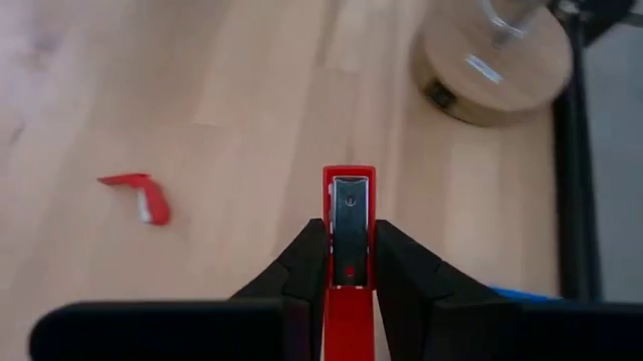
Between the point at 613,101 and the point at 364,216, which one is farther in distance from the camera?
the point at 613,101

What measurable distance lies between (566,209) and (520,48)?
0.488 ft

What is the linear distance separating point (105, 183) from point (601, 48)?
48.7 centimetres

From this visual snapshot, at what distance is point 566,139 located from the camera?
296 mm

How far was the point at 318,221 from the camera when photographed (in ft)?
0.34

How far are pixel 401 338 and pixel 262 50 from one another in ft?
0.99

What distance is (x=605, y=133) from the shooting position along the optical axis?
0.30 metres

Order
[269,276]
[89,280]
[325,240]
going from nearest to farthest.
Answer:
[269,276], [325,240], [89,280]

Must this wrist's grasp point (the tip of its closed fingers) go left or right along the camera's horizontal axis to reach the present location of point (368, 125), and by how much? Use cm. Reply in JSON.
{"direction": "right", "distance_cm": 3.4}

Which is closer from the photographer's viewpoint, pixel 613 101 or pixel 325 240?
pixel 325 240

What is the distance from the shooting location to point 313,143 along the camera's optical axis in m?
0.29

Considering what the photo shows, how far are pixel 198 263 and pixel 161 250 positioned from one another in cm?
3.2

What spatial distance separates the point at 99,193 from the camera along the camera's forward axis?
10.63 inches

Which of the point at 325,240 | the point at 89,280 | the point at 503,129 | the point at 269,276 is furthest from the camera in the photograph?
the point at 503,129

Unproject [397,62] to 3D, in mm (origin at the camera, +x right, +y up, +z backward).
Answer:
(76, 118, -322)

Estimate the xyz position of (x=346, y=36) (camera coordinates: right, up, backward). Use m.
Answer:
(0.026, 0.146, -0.327)

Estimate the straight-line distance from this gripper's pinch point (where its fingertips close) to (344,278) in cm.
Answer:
1.7

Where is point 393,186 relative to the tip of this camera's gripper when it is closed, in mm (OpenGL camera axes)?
(54, 14, -178)

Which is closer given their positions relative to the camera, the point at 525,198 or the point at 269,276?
the point at 269,276

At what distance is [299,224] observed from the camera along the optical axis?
0.27m

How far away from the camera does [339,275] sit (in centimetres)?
9.7

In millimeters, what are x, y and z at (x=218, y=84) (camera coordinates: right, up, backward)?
(-95, 90, -304)

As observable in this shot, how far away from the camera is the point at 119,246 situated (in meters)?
0.26

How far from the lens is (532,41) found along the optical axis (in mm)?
296

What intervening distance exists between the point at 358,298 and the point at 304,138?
8.36 inches

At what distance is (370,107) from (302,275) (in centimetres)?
26.0

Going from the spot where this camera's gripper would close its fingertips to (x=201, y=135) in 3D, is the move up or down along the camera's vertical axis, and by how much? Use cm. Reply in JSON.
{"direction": "up", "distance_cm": 5.9}
